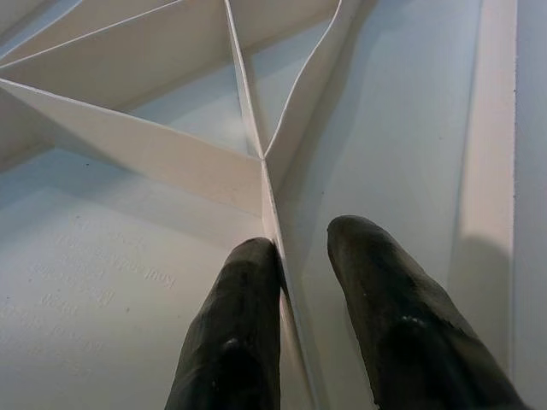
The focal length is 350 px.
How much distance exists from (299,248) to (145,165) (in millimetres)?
64

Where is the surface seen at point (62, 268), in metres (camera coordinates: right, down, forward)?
(-0.069, 0.022, 0.114)

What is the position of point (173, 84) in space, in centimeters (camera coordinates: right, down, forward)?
(-5.0, -5.8, 17.2)

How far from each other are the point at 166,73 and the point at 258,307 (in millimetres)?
137

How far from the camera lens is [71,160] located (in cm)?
14.1

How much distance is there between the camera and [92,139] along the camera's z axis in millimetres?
130

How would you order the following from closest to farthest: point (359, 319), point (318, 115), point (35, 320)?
point (359, 319)
point (35, 320)
point (318, 115)

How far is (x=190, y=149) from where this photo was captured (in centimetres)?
11.2

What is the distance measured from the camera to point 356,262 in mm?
76

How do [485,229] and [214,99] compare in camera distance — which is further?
[214,99]

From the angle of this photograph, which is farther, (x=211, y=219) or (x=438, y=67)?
(x=438, y=67)

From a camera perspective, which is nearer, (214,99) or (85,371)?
(85,371)

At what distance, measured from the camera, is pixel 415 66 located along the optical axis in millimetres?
182

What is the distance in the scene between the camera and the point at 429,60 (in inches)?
7.23

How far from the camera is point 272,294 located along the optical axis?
0.08m

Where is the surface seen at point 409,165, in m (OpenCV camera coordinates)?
(0.056, -0.015, 0.143)

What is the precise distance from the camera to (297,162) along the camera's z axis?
142mm

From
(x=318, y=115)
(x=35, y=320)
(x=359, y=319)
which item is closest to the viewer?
(x=359, y=319)

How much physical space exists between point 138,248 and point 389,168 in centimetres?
10.1

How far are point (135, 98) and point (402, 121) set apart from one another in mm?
124

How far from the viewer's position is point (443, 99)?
165 millimetres

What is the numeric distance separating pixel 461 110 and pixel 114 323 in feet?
0.54

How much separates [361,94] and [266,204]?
92 mm
